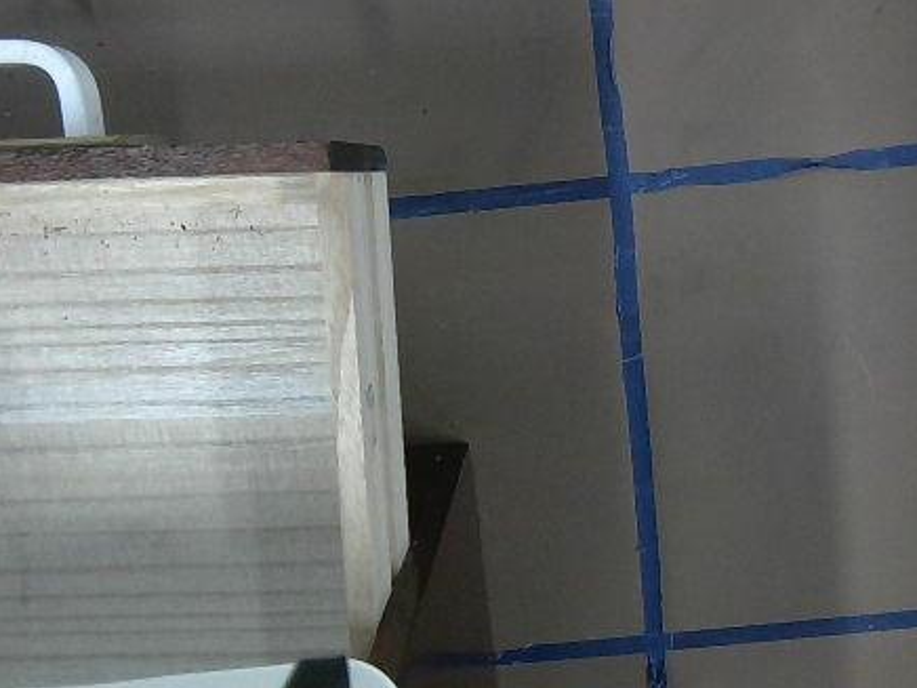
### If the white handle were pushed sideways toward the image's nearest edge, would it go right or left?
left

### Which way, left or right, is the wrong direction to pan the camera to centre the white handle?
right

